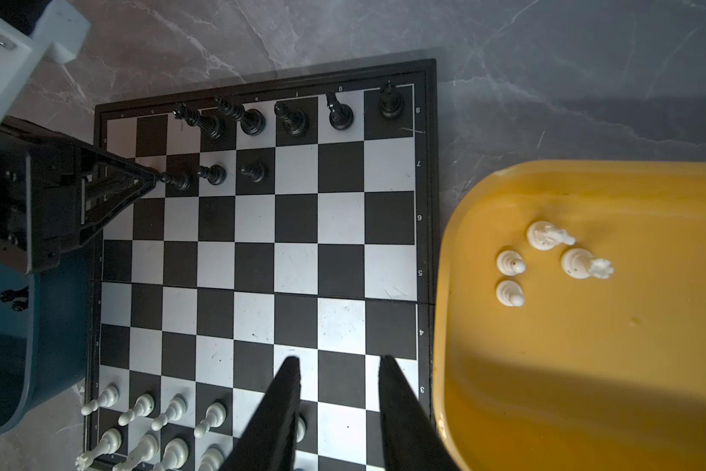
Suppose someone nudged the glossy white pawn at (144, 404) closer to the gripper. In the camera's view, would it shift right or left?
Answer: Right.
To move the glossy white pawn farther from the middle of the picture, which way would it have to go, right or left?
Answer: Left.
